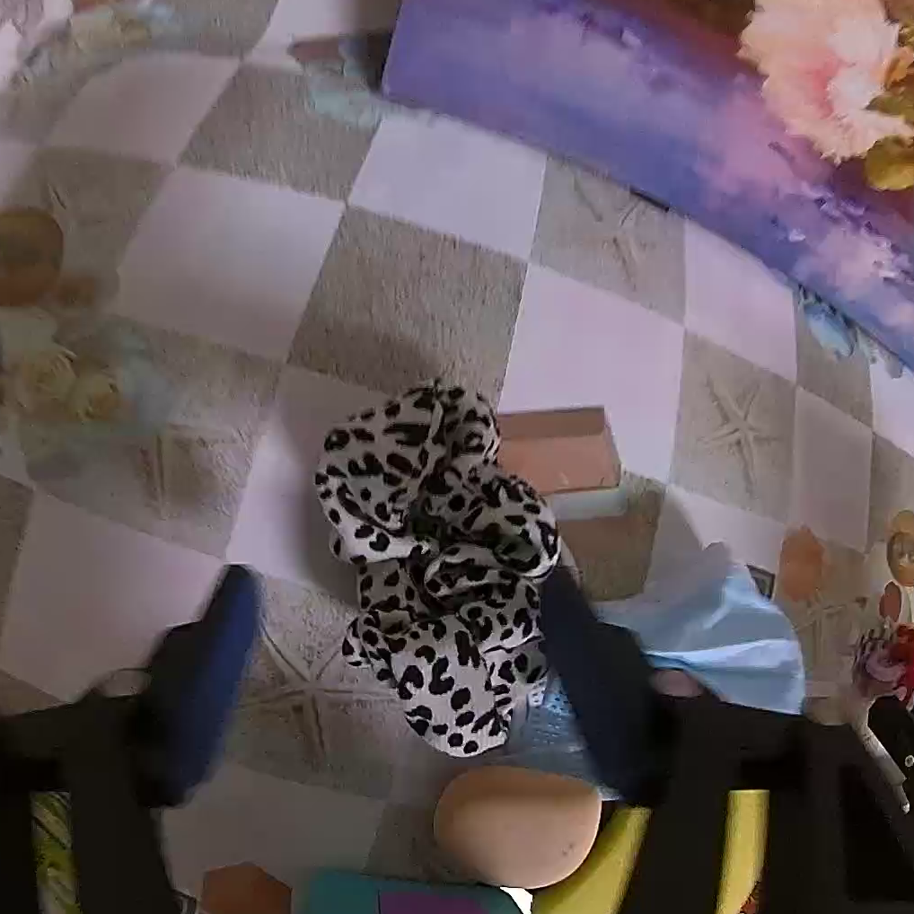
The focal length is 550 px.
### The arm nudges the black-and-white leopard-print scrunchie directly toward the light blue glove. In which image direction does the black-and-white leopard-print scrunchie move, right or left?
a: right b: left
a

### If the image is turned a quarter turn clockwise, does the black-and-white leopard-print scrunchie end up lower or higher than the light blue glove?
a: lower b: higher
b

